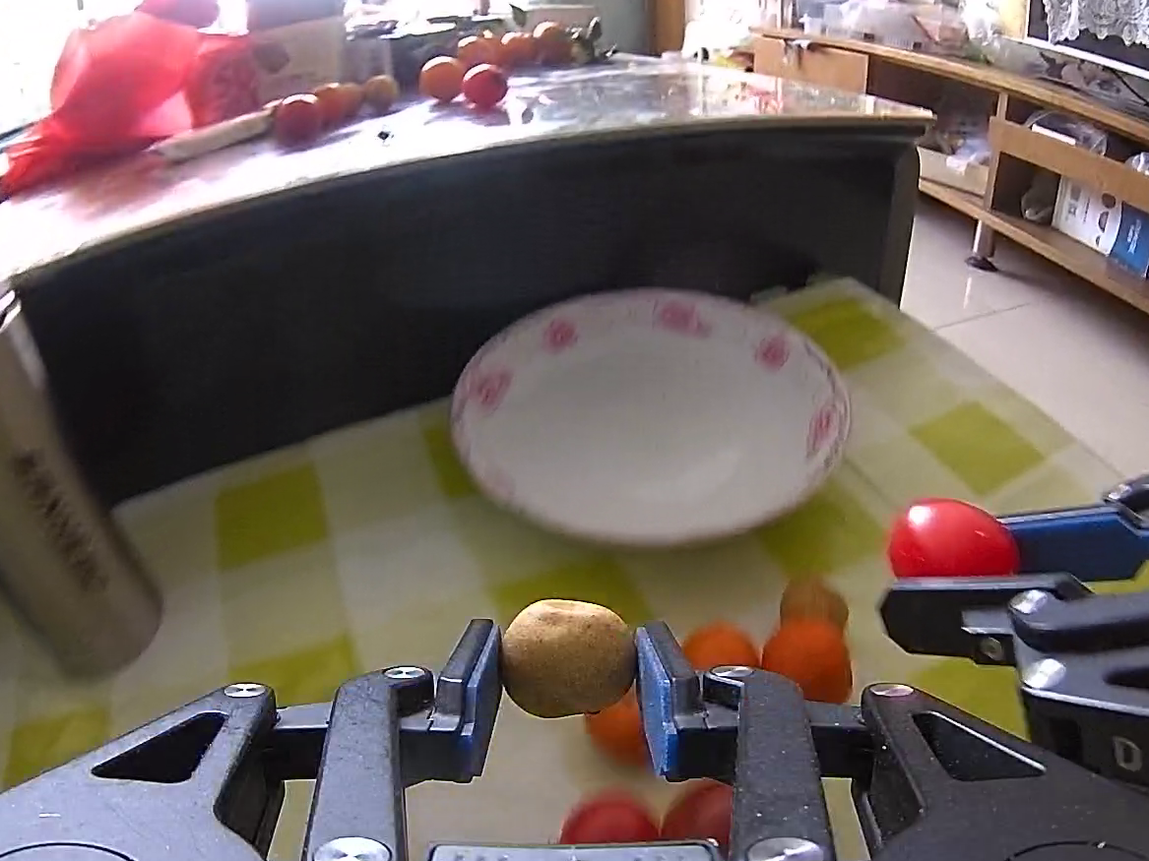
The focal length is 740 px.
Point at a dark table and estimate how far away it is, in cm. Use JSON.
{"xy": [478, 229], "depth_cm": 34.5}
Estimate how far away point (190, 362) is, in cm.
31.9
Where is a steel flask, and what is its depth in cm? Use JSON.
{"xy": [0, 456], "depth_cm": 19.9}
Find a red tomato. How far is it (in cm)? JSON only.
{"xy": [952, 539], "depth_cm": 15.9}
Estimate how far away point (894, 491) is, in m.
0.320
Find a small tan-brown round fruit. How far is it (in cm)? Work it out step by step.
Location: (568, 657)
Edges: (568, 600), (568, 716)
Size in pixels = 716 − 600 = 116 px
True size ≈ 2.3 cm
Distance from the camera = focal length × true size ÷ size in pixels = 740 × 2.3 ÷ 116 = 14.7 cm
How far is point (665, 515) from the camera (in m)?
0.309
